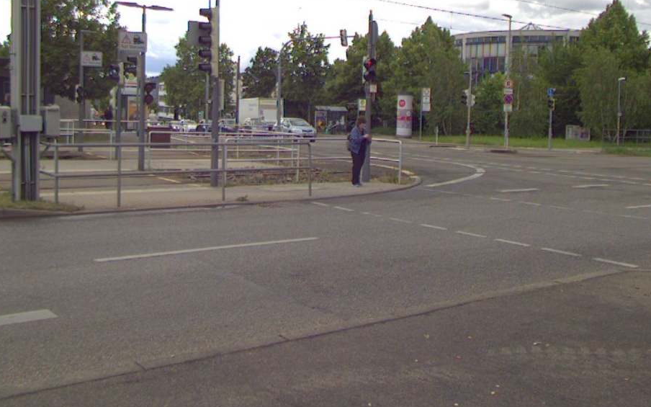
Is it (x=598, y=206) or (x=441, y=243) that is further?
(x=598, y=206)

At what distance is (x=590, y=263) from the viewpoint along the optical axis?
781 centimetres

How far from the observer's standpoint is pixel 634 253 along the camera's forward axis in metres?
8.52

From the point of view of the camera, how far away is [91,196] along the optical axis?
11729 mm

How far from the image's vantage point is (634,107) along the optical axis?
2360 inches

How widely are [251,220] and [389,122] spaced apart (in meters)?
69.7

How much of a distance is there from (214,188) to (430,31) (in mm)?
53723

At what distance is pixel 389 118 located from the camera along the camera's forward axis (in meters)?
79.1

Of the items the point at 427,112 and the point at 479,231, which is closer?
the point at 479,231

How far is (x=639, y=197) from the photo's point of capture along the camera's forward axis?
14.8 m

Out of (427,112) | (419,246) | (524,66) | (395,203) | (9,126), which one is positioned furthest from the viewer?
(427,112)

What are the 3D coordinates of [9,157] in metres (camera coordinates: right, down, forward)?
(-4.95, -0.67, 10.63)

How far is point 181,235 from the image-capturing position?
8.40 meters

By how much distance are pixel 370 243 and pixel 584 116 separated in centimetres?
5395

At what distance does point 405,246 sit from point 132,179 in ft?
27.9

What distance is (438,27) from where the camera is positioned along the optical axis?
74.8 metres

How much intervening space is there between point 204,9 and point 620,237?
8.91m

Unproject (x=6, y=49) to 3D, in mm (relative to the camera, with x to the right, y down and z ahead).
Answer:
(-4991, -2295, 10489)

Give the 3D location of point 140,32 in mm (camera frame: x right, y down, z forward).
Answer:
(-4724, -4154, 17381)

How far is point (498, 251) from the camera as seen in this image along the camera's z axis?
8354 millimetres

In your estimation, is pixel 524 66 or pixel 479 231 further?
pixel 524 66

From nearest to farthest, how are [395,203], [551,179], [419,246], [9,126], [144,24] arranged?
[419,246]
[9,126]
[395,203]
[144,24]
[551,179]

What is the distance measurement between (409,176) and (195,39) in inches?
244
